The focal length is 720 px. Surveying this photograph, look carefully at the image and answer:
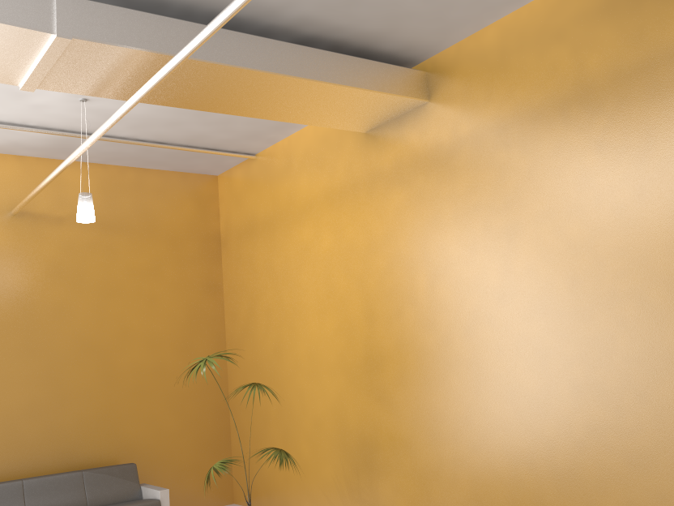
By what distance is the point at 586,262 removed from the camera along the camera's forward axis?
17.3ft

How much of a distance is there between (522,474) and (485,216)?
2.13m

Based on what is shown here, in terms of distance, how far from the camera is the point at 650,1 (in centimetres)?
492

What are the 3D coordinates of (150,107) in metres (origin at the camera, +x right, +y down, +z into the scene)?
(-1.93, -1.51, 7.48)

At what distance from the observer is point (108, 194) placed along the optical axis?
930 cm

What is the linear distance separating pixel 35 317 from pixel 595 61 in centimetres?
673

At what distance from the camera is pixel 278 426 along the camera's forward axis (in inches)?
344

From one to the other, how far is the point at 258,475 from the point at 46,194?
436cm

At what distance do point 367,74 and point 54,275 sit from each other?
15.7ft

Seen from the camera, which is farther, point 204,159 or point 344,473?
point 204,159

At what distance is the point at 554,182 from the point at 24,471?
259 inches

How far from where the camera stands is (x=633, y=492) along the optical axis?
194 inches

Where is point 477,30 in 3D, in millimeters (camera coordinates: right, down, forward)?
(1222, -1933, 6218)

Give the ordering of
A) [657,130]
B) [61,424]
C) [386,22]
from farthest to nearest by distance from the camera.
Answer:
[61,424]
[386,22]
[657,130]

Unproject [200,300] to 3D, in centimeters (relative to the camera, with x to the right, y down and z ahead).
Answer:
(-185, 64, 980)

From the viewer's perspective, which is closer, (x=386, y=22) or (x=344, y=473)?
(x=386, y=22)

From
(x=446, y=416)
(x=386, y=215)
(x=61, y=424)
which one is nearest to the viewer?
(x=446, y=416)

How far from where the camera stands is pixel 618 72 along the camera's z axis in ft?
16.8

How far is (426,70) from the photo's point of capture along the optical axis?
22.2ft

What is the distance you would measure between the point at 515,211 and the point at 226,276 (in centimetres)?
514

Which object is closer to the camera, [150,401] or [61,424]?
[61,424]

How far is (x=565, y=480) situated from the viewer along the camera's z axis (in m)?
5.37

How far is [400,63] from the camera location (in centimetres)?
681
